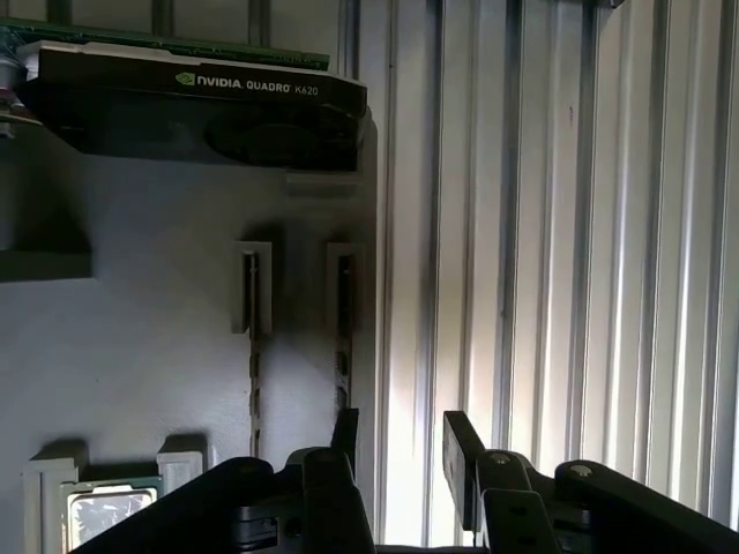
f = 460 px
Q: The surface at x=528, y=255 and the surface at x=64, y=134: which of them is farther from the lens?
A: Ranking the surface at x=528, y=255 and the surface at x=64, y=134 by depth, the farther comes out as the surface at x=528, y=255.
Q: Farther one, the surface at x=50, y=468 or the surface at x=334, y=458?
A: As for the surface at x=50, y=468 and the surface at x=334, y=458, the farther away is the surface at x=50, y=468.
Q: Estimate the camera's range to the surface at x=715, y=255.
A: The camera sees the surface at x=715, y=255 at a depth of 24.0 centimeters.
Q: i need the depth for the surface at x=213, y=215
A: Looking through the camera, the surface at x=213, y=215 is about 18.7 centimeters away.
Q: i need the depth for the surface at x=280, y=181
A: In this image, the depth of the surface at x=280, y=181 is roughly 19.1 centimeters.
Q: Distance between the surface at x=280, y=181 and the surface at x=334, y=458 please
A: The real-world distance between the surface at x=280, y=181 and the surface at x=334, y=458 is approximately 12.2 centimeters.
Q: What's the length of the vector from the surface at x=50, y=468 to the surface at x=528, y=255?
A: The estimated distance from the surface at x=528, y=255 to the surface at x=50, y=468 is 22.0 centimeters.
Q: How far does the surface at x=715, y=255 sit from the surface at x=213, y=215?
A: Taking depth into account, the surface at x=213, y=215 and the surface at x=715, y=255 are 25.4 centimeters apart.
